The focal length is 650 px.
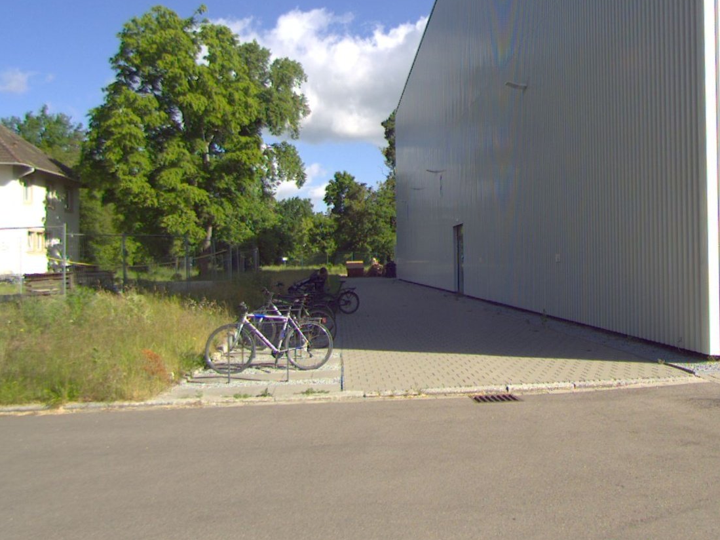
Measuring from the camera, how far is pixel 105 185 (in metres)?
51.0

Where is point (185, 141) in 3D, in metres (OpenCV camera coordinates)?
(-11.66, -8.43, 45.50)

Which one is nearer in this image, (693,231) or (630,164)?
(693,231)

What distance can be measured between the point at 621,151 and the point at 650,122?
1.16 meters

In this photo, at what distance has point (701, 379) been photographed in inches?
289

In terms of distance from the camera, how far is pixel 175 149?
42862 mm

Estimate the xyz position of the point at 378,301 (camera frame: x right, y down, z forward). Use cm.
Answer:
(74, 110, 2336)

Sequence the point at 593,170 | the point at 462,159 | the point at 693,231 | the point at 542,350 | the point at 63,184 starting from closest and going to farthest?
the point at 693,231 → the point at 542,350 → the point at 593,170 → the point at 462,159 → the point at 63,184

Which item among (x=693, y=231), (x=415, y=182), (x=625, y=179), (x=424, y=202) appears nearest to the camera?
(x=693, y=231)

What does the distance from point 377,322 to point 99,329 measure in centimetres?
733

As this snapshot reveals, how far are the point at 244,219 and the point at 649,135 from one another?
178 feet

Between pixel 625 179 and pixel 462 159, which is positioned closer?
pixel 625 179

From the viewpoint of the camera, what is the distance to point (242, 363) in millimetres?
9700

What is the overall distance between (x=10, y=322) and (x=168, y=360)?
2.16 meters

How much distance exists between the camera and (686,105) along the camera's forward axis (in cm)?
884

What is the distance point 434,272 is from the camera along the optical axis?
33.7 m

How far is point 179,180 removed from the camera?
43134mm

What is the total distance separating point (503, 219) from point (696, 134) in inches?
425

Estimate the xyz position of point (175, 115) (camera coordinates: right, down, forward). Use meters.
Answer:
(-13.39, -10.94, 49.47)

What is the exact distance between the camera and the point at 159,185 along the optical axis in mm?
42735

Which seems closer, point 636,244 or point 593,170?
point 636,244

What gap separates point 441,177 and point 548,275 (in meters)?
16.2

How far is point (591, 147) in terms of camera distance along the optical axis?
1239cm
